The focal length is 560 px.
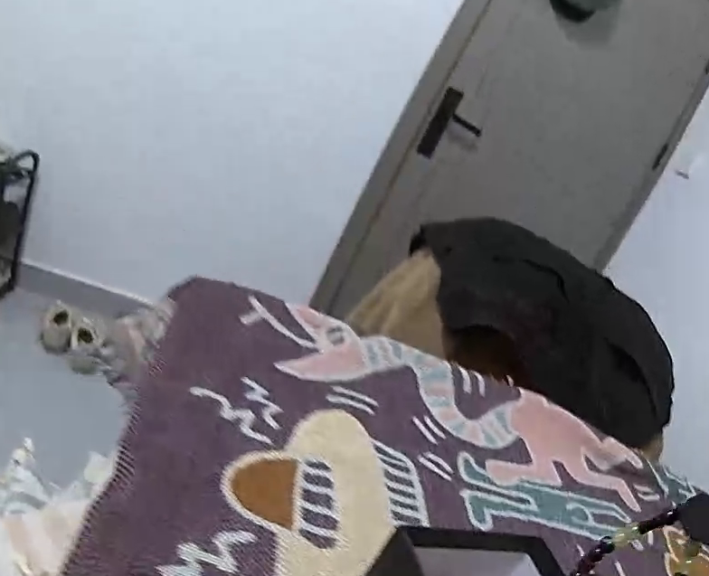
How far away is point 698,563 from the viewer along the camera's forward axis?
46.9cm

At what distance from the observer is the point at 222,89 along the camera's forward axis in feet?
5.191

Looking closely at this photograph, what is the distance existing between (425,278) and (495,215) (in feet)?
3.645

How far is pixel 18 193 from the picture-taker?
5.067 ft

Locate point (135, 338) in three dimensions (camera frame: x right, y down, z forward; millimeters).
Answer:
(-188, 37, 452)

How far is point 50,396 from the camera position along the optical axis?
131.7cm

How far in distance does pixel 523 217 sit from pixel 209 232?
3.328 ft

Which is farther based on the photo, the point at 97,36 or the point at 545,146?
the point at 545,146

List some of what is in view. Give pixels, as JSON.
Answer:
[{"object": "bracelet", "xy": [628, 566]}]

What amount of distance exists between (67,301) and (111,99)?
0.696m

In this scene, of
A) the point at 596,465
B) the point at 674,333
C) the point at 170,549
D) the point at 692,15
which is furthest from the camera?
the point at 692,15

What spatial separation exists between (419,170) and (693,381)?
3.321 feet

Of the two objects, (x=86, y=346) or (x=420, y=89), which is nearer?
(x=86, y=346)

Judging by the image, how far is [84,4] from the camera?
55.67 inches

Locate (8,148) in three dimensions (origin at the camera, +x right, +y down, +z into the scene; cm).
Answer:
(-106.6, -50.5, 148.5)

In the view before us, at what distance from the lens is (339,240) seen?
5.839ft

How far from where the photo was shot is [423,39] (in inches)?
62.08

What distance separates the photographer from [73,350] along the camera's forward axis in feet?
4.798
